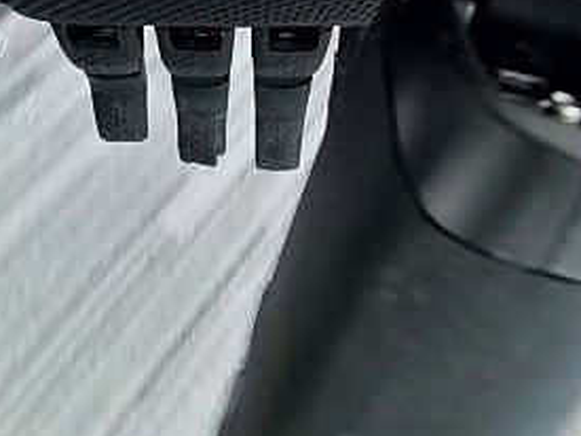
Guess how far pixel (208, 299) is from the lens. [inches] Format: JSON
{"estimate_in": 25.5}

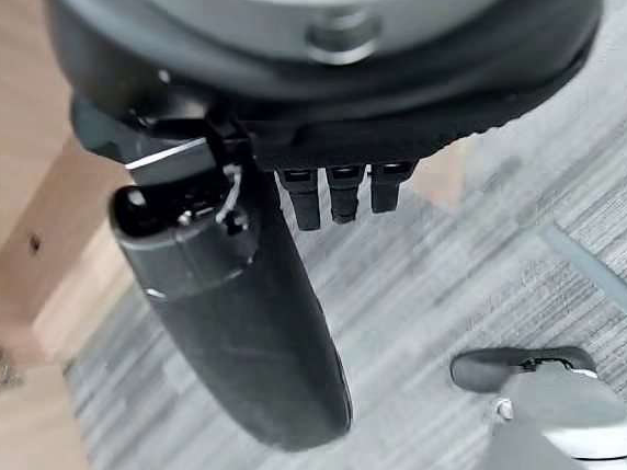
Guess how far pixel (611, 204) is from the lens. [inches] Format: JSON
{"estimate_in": 19.0}

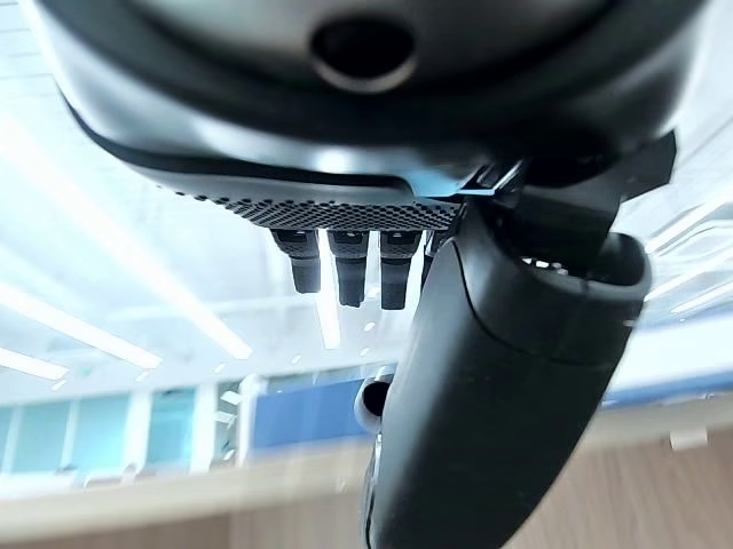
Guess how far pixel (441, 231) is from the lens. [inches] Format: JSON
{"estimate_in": 4.0}

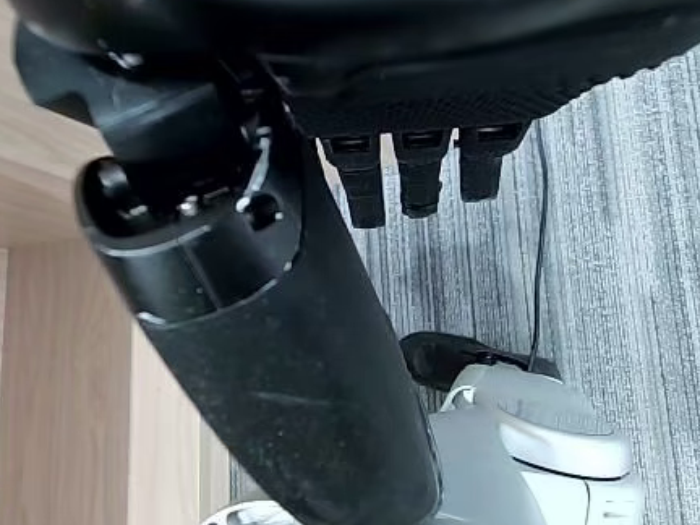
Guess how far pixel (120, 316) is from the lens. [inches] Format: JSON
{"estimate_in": 24.0}

